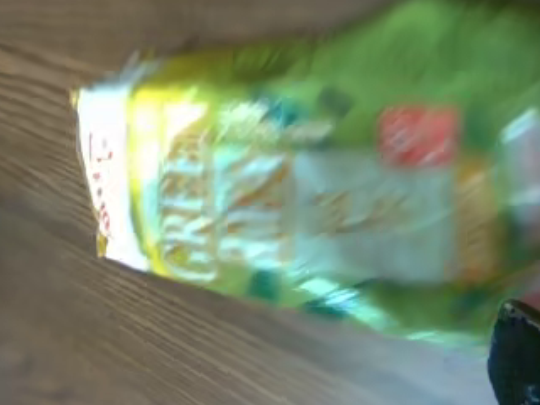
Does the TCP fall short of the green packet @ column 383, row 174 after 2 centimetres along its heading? yes
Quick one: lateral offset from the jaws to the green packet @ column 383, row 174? 3.8 centimetres to the right
